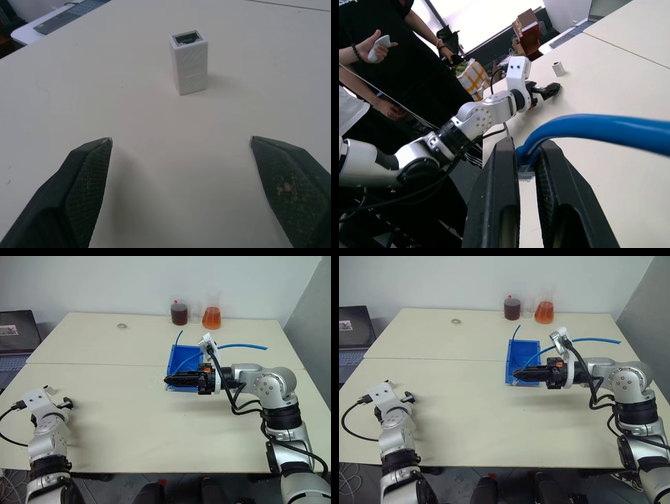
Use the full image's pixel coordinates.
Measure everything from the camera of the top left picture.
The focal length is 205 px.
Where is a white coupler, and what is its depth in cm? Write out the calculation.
Position in the image: (188, 62)
Edge pixels: (187, 32), (194, 92)
Size in pixels = √((194 - 187)² + (92 - 32)²) = 60 px
True size ≈ 4.1 cm
Distance = focal length × true size / size in pixels = 205 × 4.1 / 60 = 14.0 cm
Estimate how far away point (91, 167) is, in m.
0.075
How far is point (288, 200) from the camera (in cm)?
6.9
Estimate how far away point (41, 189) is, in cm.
6.0
